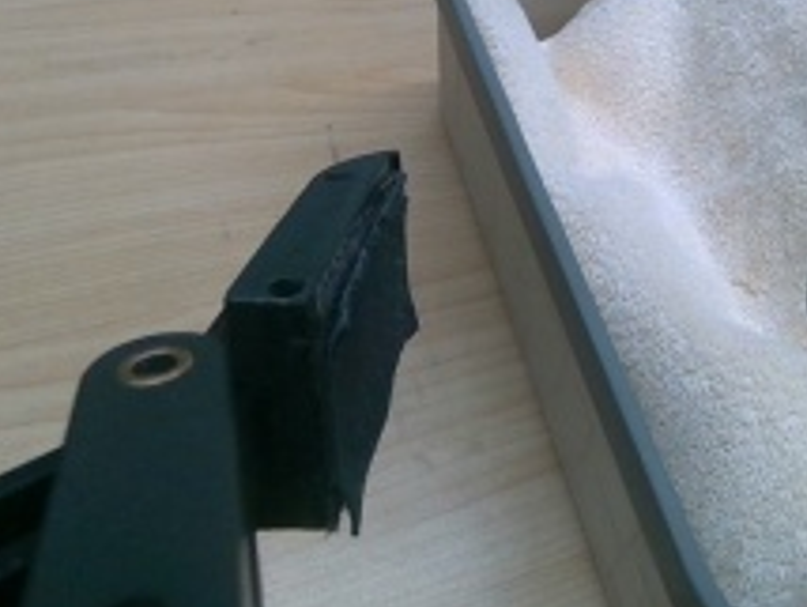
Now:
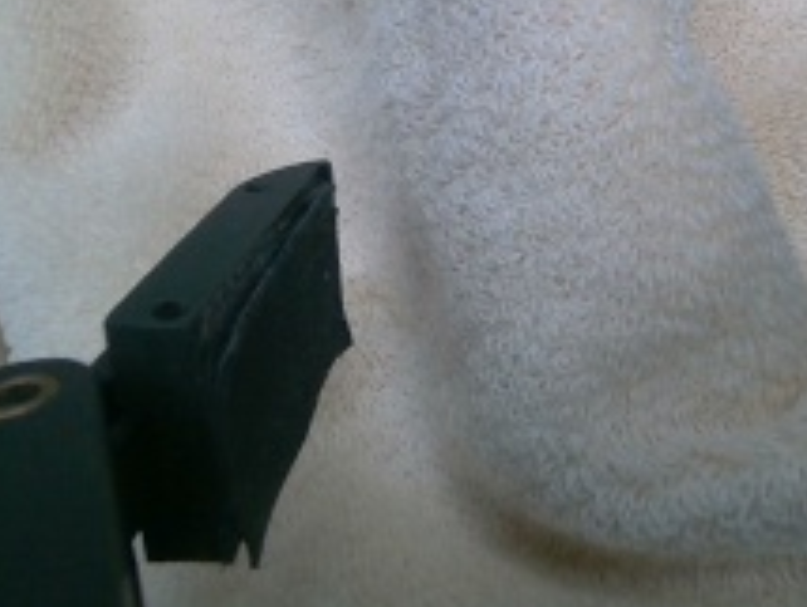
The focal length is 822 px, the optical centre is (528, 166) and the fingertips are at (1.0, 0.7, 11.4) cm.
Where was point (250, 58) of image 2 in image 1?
[646, 172]
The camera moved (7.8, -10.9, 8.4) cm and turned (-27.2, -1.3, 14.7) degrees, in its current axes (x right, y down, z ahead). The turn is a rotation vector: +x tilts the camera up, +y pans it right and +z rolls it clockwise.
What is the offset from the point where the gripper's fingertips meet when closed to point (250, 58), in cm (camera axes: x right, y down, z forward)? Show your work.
Match in image 1: (646, 172)
Lens distortion: small
With the camera's turn undone = (646, 172) rotated by (27.2, 1.3, -14.7) degrees = (624, -284)
Parallax in x = 624 - 250 = 374 px
Pixels from centre = 624 - 528 = 96 px
Depth = (focal length × move right - pixels from centre × move ahead) / parallax = (822 × 7.8 - 96 × 8.4) / 374 = (6411.6 - 806.4) / 374 = 5605.2 / 374 = 15.0 cm
Right of the camera = (x - centre x) × depth / focal length = (250 - 528) × 15.0 / 822 = -5.1 cm
Down from the camera = (y - centre y) × depth / focal length = (58 - 166) × 15.0 / 822 = -2.0 cm
From the fingertips = (right, down, depth) - fingertips = (-5.1, -2.0, 15.0) - (1.0, 0.7, 11.4) = (-6.1, -2.7, 3.6) cm
Between the fingers? no
